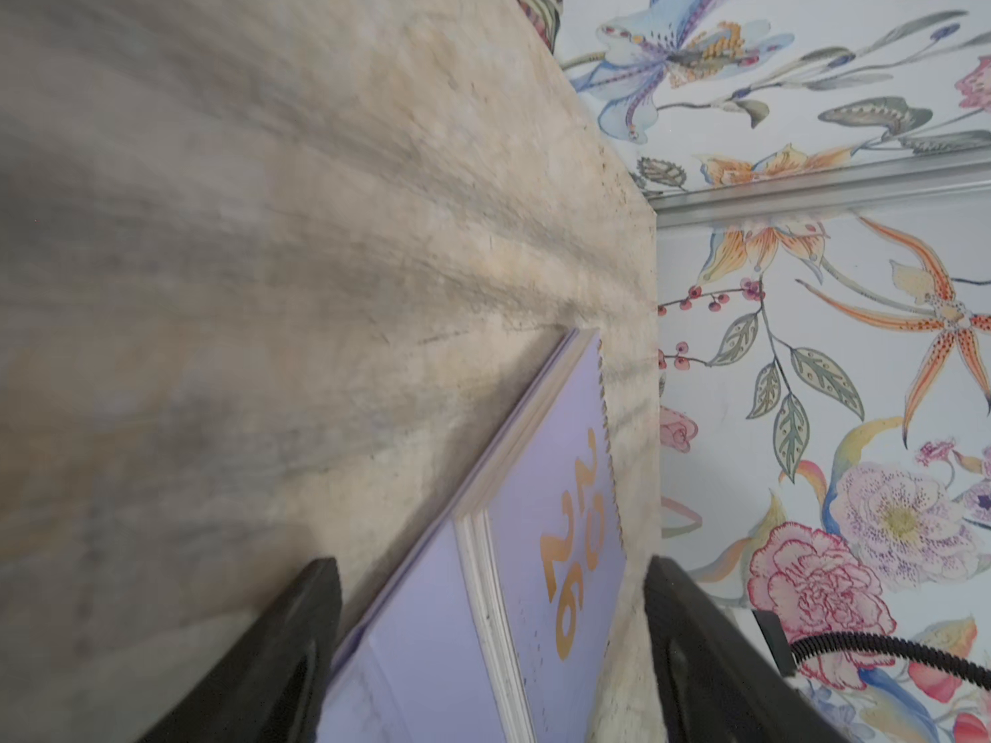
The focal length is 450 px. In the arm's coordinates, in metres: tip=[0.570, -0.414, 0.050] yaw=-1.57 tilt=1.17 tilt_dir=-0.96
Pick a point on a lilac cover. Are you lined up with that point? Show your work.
Lilac cover: pixel (560, 683)
Going straight down, the gripper lands at: (373, 557)
Offset right in the picture ≈ 0.094 m
Offset up in the picture ≈ -0.074 m
Picture right, in the arm's axes = (cos(yaw), sin(yaw)) = (cos(-1.57), sin(-1.57)) = (0.001, -1.000)
Picture up, in the arm's axes = (-sin(yaw), cos(yaw)) = (1.000, 0.001)
Move = offset right * picture right + offset up * picture up = 0.094 * (0.001, -1.000) + (-0.074) * (1.000, 0.001) = (-0.074, -0.094) m
Target = tip + move = (0.570, -0.414) + (-0.074, -0.094) = (0.496, -0.508) m
Distance to move = sqrt((-0.074)^2 + (-0.094)^2) = 0.120 m
Lined up (within 0.02 m)? 0.120 >= 0.02, so no
